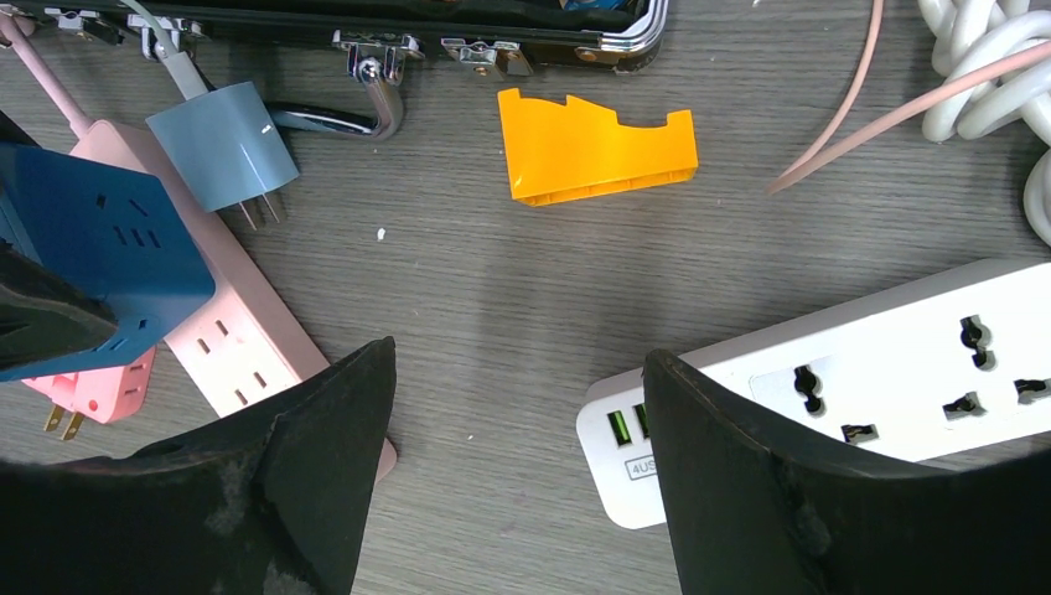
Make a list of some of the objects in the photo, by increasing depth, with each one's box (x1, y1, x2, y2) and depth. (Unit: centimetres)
white power strip: [576, 260, 1051, 529], 16.2 cm
blue power adapter: [0, 143, 216, 381], 18.1 cm
yellow plastic part: [498, 88, 699, 206], 18.5 cm
blue power adapter: [146, 82, 299, 212], 21.3 cm
pink power strip: [71, 120, 328, 416], 22.5 cm
pink cable: [0, 14, 93, 139], 24.8 cm
pink power plug: [24, 348, 156, 440], 26.0 cm

